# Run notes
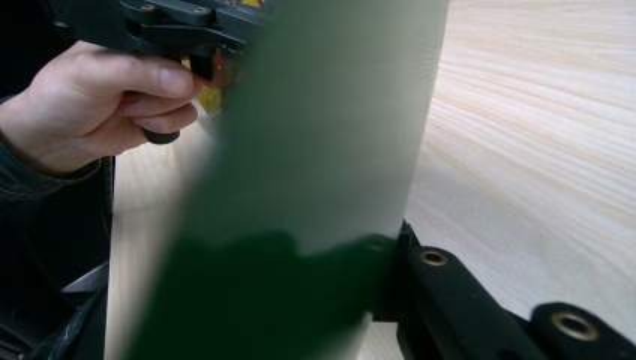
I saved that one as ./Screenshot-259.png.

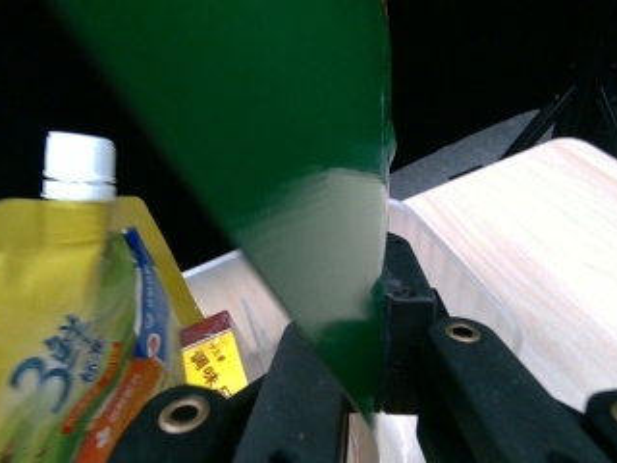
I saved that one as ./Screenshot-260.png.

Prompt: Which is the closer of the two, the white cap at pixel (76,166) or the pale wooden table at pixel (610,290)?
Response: white cap

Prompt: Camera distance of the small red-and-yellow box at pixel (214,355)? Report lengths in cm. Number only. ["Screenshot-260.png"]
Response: 16.8

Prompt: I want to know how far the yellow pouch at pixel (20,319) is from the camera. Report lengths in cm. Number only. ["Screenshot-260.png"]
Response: 12.2

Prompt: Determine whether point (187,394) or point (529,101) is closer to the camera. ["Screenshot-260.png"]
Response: point (187,394)

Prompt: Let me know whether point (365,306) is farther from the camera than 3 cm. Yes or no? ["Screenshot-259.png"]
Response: Yes

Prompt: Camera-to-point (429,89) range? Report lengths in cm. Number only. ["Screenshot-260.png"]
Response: 100.3

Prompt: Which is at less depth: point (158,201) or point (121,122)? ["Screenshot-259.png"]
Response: point (121,122)

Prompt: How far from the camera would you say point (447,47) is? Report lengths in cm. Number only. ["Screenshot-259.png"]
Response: 34.9

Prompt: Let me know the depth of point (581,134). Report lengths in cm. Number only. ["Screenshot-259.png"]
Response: 20.7

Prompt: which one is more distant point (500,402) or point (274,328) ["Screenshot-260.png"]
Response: point (274,328)

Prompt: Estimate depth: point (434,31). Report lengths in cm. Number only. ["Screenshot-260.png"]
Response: 91.4

